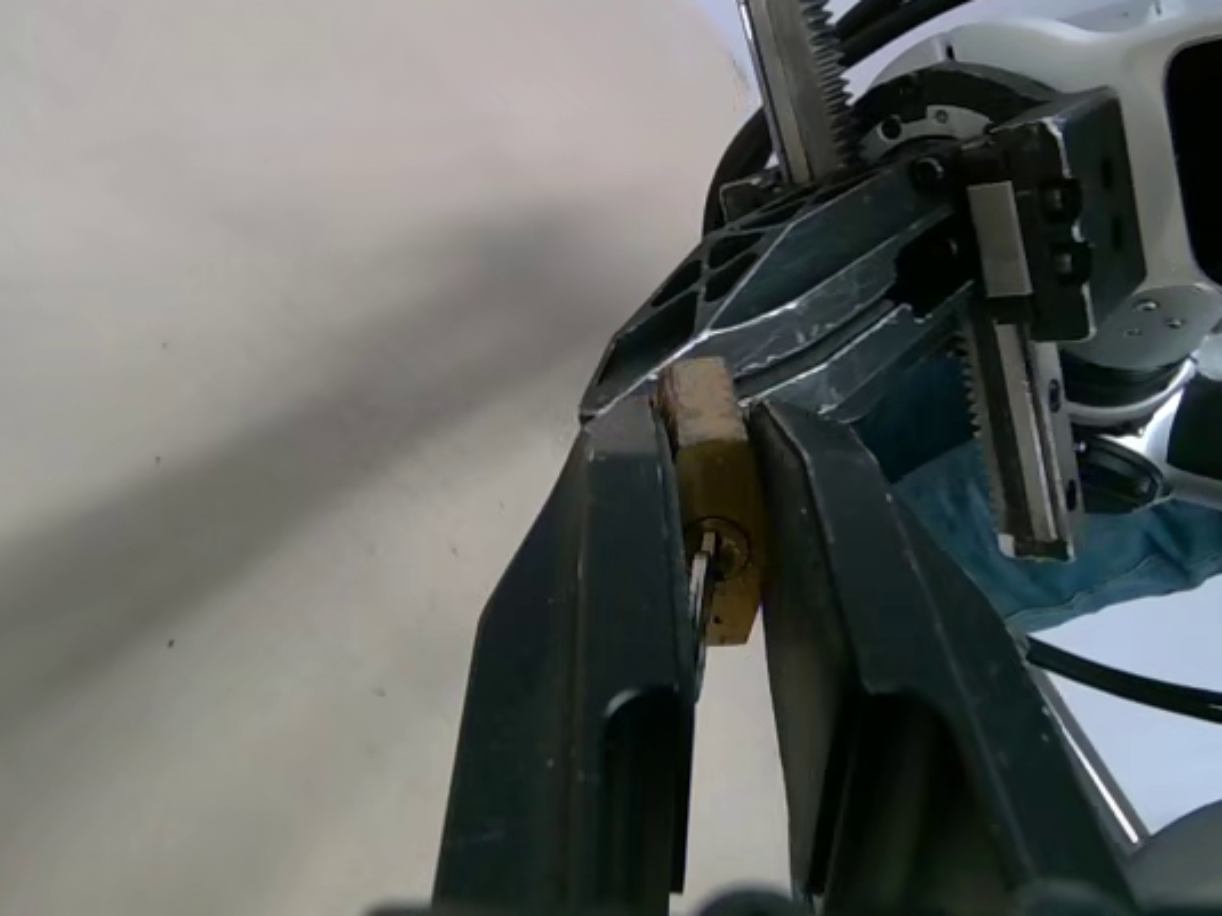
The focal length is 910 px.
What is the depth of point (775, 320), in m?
0.123
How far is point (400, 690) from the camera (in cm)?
18.5
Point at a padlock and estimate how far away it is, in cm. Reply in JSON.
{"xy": [713, 503], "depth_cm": 9.0}
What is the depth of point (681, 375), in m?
0.104
